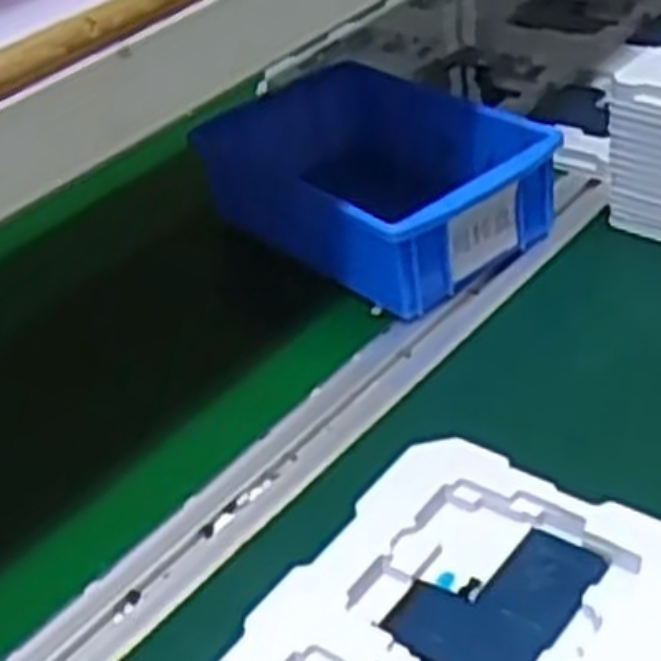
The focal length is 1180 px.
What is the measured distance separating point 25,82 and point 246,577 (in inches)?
8.52

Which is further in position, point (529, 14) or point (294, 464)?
point (529, 14)

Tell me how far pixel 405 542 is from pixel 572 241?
0.876 ft

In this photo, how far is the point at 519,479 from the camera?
0.498 meters

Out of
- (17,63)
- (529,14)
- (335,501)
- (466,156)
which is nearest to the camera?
(17,63)

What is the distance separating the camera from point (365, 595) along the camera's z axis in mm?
465

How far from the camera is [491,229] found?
0.644m

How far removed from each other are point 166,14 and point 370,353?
0.231 m

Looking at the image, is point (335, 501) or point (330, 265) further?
point (330, 265)

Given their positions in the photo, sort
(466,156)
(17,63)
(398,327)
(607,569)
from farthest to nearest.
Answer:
(466,156) → (398,327) → (607,569) → (17,63)

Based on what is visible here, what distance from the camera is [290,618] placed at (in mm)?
454

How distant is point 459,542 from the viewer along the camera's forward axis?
0.484 m

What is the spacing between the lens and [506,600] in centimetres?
45.7

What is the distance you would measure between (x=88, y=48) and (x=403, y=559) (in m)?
0.232

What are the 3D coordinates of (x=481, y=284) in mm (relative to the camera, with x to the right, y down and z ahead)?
(85, -26, 662)

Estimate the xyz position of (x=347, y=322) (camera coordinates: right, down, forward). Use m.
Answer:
(0.009, -0.005, 0.659)

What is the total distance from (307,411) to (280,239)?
0.141m

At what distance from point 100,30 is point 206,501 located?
0.224m

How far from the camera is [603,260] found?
0.662 meters

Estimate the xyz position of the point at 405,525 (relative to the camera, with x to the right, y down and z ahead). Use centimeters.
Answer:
(3.1, 8.0, 48.8)

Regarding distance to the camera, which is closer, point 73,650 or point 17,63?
point 17,63

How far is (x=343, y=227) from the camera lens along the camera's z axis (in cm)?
63.1

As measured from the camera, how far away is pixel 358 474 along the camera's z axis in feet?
1.735
